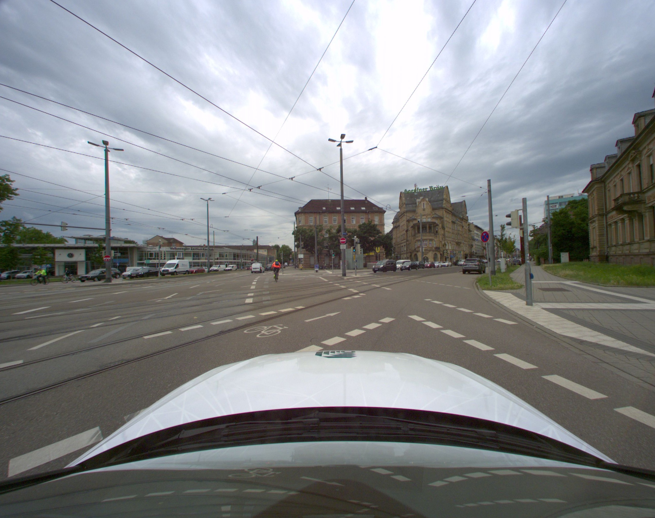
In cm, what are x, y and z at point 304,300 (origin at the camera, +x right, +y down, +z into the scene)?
(-104, 159, 920)

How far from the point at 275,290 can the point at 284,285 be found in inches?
130

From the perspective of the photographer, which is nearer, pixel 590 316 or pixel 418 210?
pixel 590 316

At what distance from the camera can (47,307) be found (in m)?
9.31

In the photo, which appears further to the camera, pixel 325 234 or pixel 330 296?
pixel 325 234

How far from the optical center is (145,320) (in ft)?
21.0

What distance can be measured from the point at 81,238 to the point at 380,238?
3116 inches

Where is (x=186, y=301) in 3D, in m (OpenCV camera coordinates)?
(-5.89, 1.77, 9.94)

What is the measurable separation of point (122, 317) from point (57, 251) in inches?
3033

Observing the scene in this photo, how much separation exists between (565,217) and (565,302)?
51022 millimetres

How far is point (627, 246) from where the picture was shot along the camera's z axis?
80.0 ft

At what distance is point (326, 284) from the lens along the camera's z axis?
16.2 meters

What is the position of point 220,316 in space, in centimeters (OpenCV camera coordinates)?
(-302, 158, 664)

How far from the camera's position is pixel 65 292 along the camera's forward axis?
15938 mm

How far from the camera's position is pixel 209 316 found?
6.77m

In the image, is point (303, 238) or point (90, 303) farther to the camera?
point (303, 238)

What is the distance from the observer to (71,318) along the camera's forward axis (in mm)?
7178

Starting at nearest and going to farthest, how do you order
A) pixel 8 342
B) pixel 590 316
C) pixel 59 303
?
pixel 8 342, pixel 590 316, pixel 59 303

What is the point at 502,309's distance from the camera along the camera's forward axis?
733cm

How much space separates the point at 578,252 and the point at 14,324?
63356 millimetres

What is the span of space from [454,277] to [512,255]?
29.9 metres

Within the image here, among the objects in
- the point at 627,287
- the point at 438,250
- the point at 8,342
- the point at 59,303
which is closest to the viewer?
the point at 8,342

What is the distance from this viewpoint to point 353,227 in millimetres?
68617
